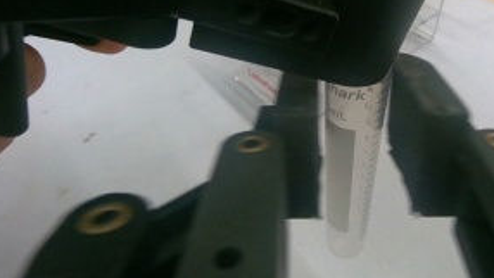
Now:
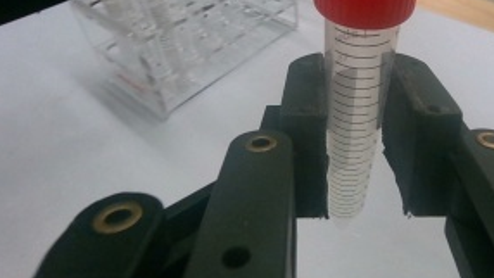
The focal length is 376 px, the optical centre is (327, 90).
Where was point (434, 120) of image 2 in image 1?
on the gripper
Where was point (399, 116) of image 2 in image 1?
on the gripper
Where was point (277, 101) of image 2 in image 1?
hidden
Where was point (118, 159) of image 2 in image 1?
hidden
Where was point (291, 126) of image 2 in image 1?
on the gripper
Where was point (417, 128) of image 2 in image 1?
on the gripper
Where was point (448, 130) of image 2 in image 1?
on the gripper
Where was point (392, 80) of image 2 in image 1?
on the gripper
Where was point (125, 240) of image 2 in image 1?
on the gripper
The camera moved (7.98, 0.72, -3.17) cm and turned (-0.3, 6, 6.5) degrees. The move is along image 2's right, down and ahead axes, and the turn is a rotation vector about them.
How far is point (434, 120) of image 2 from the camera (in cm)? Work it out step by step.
Same point in image 1: it moves with the camera, so can't triangulate
Estimated depth ≈ 7.5 cm
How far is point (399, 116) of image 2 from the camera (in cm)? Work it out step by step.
Same point in image 1: it moves with the camera, so can't triangulate
Estimated depth ≈ 8.5 cm
